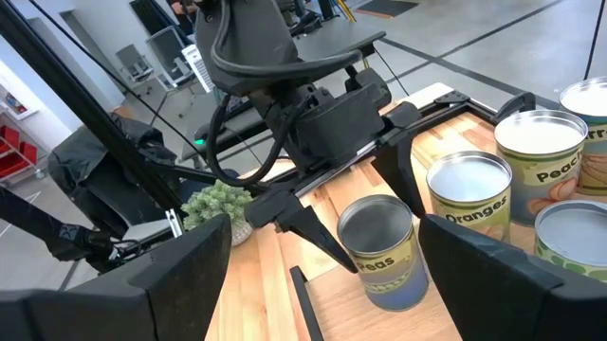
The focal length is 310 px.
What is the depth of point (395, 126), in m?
0.274
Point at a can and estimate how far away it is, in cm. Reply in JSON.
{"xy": [376, 232], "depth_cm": 27.0}
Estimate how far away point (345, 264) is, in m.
0.269
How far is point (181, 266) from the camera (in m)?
0.071
